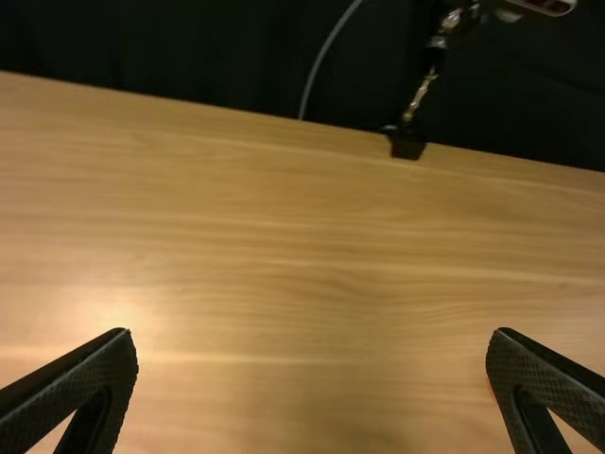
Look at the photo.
In this image, the depth of point 418,378 is roughly 0.376 metres.
In this image, the depth of point 214,406 is roughly 0.319 metres.
In this image, the depth of point 363,92 is roughly 0.567 metres.
In this image, the depth of point 318,235 is roughly 0.448 metres.
In this image, the depth of point 323,440 is roughly 0.324 metres.
In this image, the depth of point 544,111 is roughly 0.665 metres.
Taking depth into account, point 323,440 and point 544,111 are 0.669 metres apart.
Looking through the camera, point 410,166 is about 0.559 metres away.
